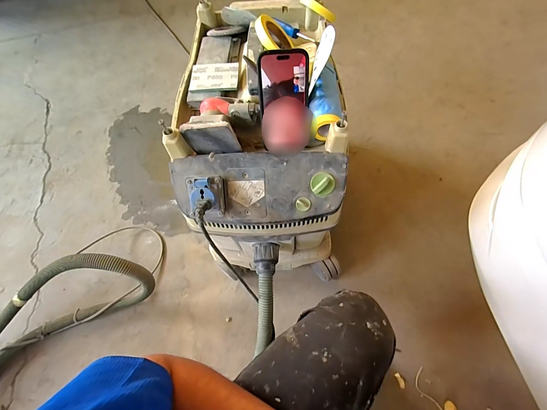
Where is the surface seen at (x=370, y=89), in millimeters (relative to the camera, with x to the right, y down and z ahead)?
(430, -508, 1178)

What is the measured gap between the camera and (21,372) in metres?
0.77

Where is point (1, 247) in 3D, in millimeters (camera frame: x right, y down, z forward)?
(-942, 146, 924)

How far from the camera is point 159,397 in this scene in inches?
10.64

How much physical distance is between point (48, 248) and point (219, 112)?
879 mm

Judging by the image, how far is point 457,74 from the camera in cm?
123.0

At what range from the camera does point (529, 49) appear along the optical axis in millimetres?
1236

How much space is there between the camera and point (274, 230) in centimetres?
53.6

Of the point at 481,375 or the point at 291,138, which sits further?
the point at 481,375

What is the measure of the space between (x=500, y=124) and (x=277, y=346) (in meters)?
1.21

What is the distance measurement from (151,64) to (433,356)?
1.62m

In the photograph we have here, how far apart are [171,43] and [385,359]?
157.6cm

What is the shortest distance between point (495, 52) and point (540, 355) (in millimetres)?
1420

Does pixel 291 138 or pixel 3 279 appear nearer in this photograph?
pixel 291 138

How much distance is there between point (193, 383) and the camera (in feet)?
1.05

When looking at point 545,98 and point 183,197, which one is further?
point 545,98

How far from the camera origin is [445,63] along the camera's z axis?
1.27 m

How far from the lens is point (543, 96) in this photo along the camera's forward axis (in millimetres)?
1055

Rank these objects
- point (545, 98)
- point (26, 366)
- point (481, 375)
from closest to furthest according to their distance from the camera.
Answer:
point (481, 375) < point (26, 366) < point (545, 98)

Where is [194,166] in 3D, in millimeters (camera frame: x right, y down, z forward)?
(-147, -71, 494)

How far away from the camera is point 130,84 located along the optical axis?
1.26 metres

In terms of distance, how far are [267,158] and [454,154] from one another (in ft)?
2.87

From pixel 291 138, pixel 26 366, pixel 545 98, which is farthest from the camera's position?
pixel 545 98
